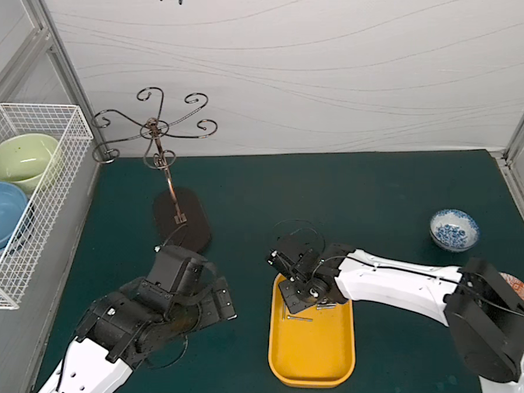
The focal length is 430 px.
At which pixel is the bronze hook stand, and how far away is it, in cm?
(182, 220), 107.2 cm
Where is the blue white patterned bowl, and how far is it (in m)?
(455, 230), 1.059 m
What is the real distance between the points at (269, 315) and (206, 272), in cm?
31.2
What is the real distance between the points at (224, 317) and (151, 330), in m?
0.186
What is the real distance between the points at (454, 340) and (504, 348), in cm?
5.6
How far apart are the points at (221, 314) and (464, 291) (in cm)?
36.2
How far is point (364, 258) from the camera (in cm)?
63.1
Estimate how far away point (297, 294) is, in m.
0.798
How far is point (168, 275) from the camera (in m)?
0.549
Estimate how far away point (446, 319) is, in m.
0.492
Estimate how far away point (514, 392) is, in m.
0.549
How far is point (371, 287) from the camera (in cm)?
59.2
